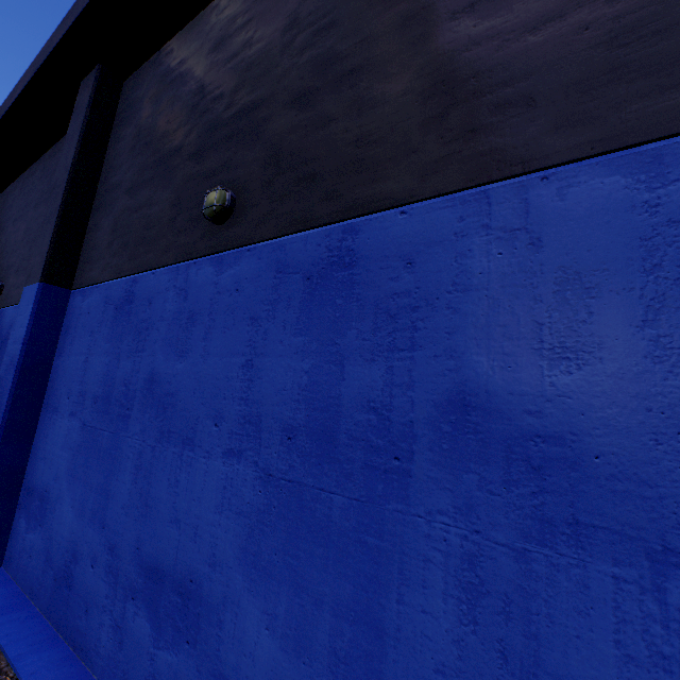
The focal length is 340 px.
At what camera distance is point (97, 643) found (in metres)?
3.98

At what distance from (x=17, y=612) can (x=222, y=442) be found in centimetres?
453

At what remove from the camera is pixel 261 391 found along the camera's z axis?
11.1 feet

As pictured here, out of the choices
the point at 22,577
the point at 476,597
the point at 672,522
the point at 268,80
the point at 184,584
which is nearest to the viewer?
the point at 672,522

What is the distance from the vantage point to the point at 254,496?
3.15m

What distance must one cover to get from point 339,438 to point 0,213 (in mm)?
16529

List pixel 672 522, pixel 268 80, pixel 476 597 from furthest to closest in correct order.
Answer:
pixel 268 80 → pixel 476 597 → pixel 672 522

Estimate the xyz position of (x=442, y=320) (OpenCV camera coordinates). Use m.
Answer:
(0.76, -0.15, 2.52)

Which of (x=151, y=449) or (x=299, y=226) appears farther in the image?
(x=151, y=449)

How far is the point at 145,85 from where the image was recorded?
6.95 m

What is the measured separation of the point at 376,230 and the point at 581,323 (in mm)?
1728

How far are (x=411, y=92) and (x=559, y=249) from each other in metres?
2.06

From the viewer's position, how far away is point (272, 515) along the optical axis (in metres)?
2.99

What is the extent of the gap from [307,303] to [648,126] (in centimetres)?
267

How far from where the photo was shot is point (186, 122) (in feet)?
18.2

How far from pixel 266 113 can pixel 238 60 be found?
5.00ft

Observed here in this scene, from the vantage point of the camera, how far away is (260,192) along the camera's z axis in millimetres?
4055

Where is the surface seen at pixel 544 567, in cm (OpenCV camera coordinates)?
(114, 128, 190)

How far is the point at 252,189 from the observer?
4.16 meters

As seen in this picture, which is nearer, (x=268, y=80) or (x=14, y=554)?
(x=268, y=80)

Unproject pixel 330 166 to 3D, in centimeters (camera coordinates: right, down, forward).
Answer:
(-9, -179, 350)

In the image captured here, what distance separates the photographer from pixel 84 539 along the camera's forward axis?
4609mm
